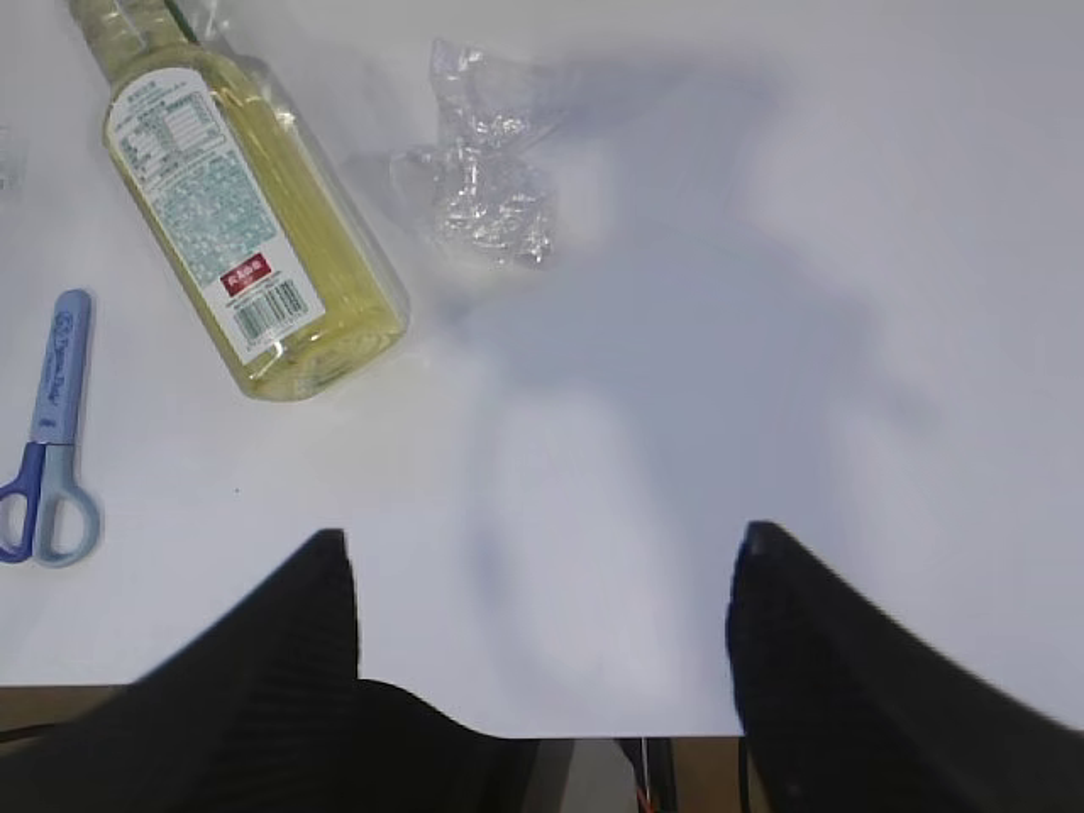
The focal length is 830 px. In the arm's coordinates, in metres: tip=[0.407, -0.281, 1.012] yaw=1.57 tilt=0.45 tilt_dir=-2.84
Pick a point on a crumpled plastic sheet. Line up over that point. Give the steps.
Crumpled plastic sheet: pixel (478, 170)
Where the gripper would land: (607, 438)
Error right in the picture: about -0.054 m
Error up in the picture: about 0.115 m
Picture right, in the arm's axes = (cos(yaw), sin(yaw)) = (cos(1.57), sin(1.57)) = (0.001, 1.000)
Picture up, in the arm's axes = (-sin(yaw), cos(yaw)) = (-1.000, 0.001)
Move = error right * picture right + error up * picture up = -0.054 * (0.001, 1.000) + 0.115 * (-1.000, 0.001) = (-0.115, -0.054) m
New position = tip + move = (0.407, -0.281) + (-0.115, -0.054) = (0.292, -0.335) m
Length of the move = sqrt((-0.115)^2 + (-0.054)^2) = 0.127 m
Lined up before the move (within 0.02 m)? 0.127 >= 0.02, so no
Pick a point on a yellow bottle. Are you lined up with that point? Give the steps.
Yellow bottle: pixel (239, 204)
Where the gripper would land: (607, 438)
Error right in the picture: about -0.132 m
Error up in the picture: about 0.091 m
Picture right, in the arm's axes = (cos(yaw), sin(yaw)) = (cos(1.57), sin(1.57)) = (0.001, 1.000)
Picture up, in the arm's axes = (-sin(yaw), cos(yaw)) = (-1.000, 0.001)
Move = error right * picture right + error up * picture up = -0.132 * (0.001, 1.000) + 0.091 * (-1.000, 0.001) = (-0.091, -0.132) m
New position = tip + move = (0.407, -0.281) + (-0.091, -0.132) = (0.316, -0.413) m
Length of the move = sqrt((-0.091)^2 + (-0.132)^2) = 0.160 m
Lined up (within 0.02 m)? 0.160 >= 0.02, so no
